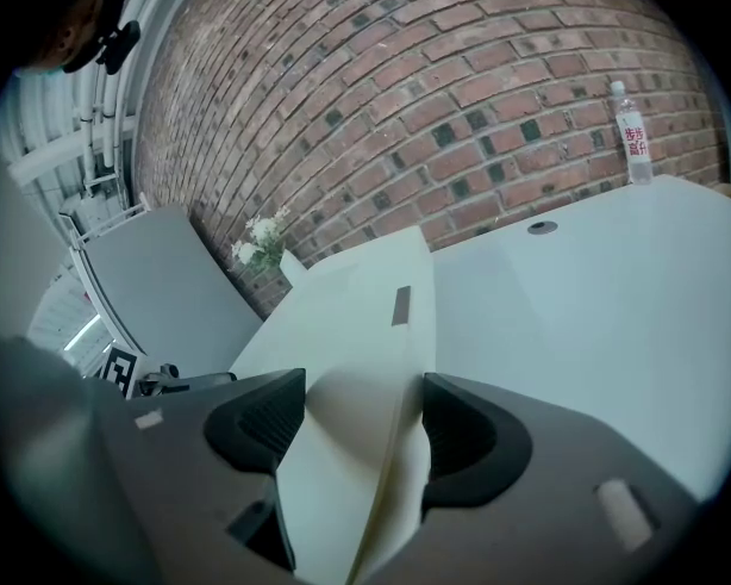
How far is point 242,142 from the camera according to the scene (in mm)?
401

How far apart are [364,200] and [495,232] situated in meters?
0.316

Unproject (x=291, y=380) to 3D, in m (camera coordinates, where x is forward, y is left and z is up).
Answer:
(0.075, 0.034, -0.041)

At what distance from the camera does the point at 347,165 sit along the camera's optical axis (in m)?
0.378

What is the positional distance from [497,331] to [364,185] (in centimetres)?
40.4

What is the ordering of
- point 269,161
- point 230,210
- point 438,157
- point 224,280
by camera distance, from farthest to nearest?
point 224,280, point 230,210, point 269,161, point 438,157

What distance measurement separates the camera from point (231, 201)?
1.820ft

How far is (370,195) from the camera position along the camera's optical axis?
16.07 inches

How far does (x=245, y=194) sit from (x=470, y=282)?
0.723 m

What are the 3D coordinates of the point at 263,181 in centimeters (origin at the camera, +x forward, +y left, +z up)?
(46.9, 32.2, 35.0)

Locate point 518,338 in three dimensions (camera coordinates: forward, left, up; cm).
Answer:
(16.0, -16.7, -5.2)

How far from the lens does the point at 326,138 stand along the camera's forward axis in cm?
35.0

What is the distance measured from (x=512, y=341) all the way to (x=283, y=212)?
1.995 ft

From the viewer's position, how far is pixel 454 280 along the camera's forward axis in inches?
12.13

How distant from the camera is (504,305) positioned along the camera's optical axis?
20.4 centimetres

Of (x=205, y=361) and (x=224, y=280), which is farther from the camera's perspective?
(x=224, y=280)

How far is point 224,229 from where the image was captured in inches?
25.89

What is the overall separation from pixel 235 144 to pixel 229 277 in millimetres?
697

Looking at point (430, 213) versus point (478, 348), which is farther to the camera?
point (430, 213)

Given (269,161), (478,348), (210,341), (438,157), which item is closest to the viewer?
(478,348)

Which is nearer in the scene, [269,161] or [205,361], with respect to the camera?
[269,161]

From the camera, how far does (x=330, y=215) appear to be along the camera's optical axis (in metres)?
0.472

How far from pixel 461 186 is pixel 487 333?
0.317 m
